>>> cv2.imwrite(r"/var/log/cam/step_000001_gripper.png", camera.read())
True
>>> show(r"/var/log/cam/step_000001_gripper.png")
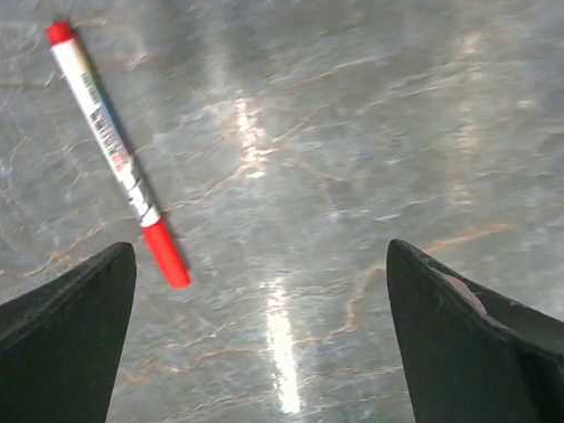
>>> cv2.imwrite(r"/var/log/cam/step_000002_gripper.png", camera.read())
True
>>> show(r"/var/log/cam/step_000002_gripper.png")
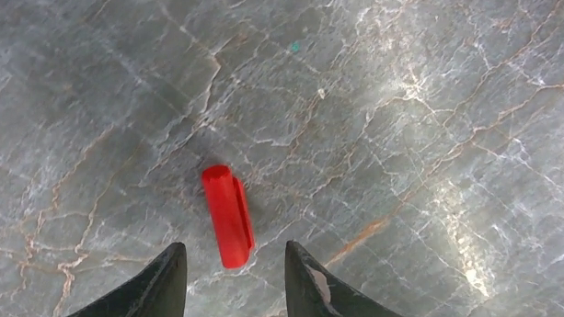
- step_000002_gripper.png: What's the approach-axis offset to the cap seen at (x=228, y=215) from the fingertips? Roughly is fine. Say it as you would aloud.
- one centimetre
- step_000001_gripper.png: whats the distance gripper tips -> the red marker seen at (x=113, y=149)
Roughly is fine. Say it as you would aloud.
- ten centimetres
